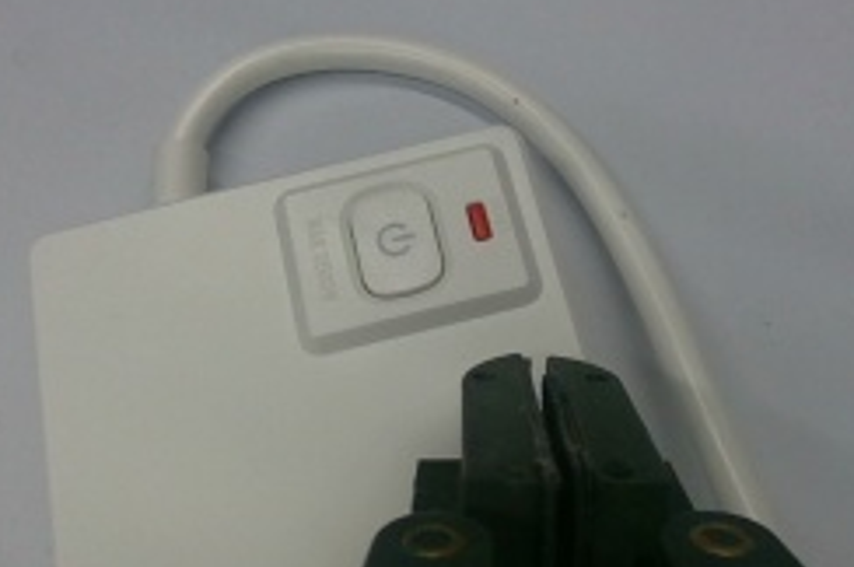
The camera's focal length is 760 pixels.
**Looking at the switch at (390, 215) and the power strip, which would measure shorter in length if you took a ruler to it?**
The switch.

**Say right or left: which way should the power strip move to be centred horizontally in this photo?**
Right.

**If the robot picked up the power strip, which horizontal direction would it need to carry it to reach the small red light?**
Right.

